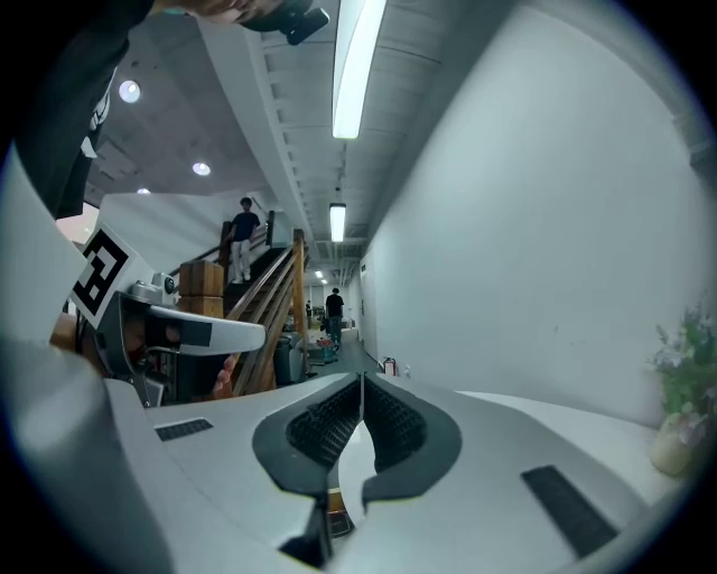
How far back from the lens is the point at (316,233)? In camera coordinates, the point at (316,233) has a depth of 3.66 metres.
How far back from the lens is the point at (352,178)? In camera coordinates, the point at (352,178) has a depth of 2.01 metres.
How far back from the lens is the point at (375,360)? In camera coordinates, the point at (375,360) has a depth of 3.09 metres.
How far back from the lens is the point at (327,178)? In camera coordinates, the point at (327,178) has a depth of 1.97 metres.
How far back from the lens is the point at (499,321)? In camera coordinates, the point at (499,321) has a depth of 0.60 metres.
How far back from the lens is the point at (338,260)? In camera coordinates, the point at (338,260) has a depth of 4.60 metres.
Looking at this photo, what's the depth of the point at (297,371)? The camera sees the point at (297,371) at a depth of 2.10 metres.
